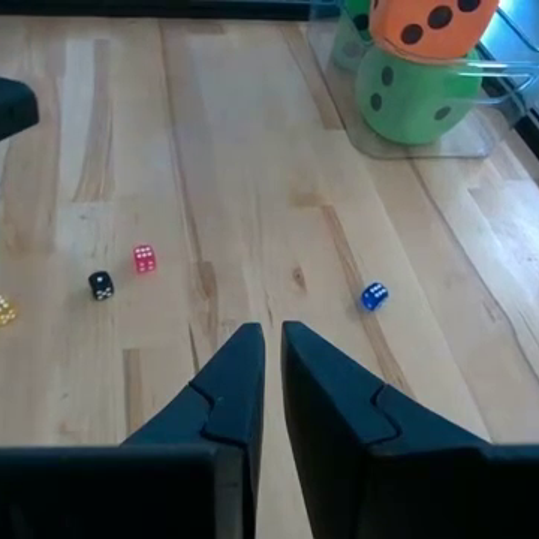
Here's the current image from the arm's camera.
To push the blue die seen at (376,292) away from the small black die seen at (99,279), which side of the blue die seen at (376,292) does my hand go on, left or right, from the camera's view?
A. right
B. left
B
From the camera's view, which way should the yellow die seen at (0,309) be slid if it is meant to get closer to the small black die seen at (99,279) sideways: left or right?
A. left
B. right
B
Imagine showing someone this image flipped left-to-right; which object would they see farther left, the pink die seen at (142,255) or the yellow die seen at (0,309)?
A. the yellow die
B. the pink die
B
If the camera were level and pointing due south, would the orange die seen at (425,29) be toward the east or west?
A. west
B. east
A
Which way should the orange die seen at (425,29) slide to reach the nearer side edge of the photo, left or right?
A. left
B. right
B
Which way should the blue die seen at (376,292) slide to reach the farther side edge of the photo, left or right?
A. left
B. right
A
